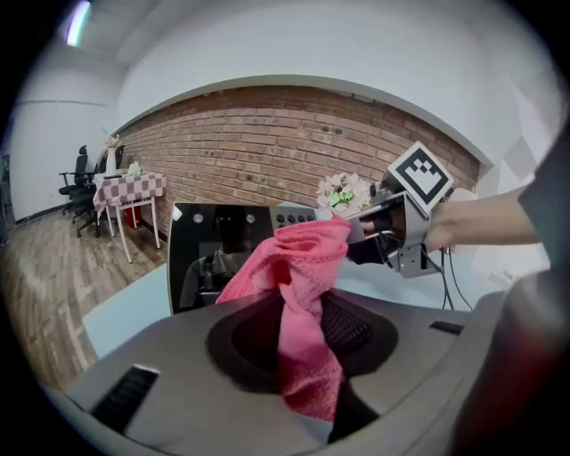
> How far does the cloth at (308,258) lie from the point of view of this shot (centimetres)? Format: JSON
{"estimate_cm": 7.4}
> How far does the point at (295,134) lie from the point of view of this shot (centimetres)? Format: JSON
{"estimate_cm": 64.6}
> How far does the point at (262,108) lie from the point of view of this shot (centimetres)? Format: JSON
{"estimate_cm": 63.1}
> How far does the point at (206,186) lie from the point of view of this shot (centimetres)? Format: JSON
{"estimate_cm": 84.0}
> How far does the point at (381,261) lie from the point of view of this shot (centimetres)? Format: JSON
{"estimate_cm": 17.7}
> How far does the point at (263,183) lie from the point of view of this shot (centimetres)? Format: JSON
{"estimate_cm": 75.6}
